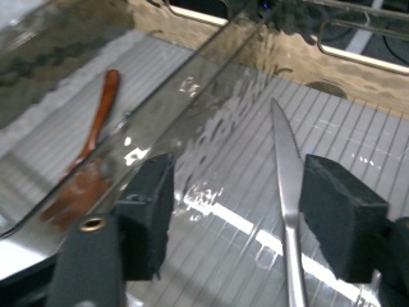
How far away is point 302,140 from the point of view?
0.232 metres

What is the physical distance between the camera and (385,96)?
23.8 centimetres

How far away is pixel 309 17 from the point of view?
9.10 inches

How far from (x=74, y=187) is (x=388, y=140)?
9.15 inches

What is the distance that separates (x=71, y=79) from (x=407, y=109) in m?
0.333

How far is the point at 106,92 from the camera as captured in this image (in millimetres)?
284

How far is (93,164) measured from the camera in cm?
15.9

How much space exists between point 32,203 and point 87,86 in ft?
0.460

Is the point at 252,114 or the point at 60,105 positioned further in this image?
the point at 60,105

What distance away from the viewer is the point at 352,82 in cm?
24.8

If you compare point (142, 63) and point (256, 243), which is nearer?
point (256, 243)

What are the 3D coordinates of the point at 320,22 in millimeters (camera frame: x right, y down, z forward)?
(97, -110, 230)

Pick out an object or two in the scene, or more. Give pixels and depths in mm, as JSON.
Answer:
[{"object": "table knife", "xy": [285, 186], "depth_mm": 211}]

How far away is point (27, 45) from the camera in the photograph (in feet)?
0.871

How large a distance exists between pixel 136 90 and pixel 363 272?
26.8 centimetres

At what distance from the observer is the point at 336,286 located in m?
0.167

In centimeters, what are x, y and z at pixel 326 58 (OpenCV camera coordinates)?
(11.1, -8.6, 24.8)

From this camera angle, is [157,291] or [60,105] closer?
[157,291]
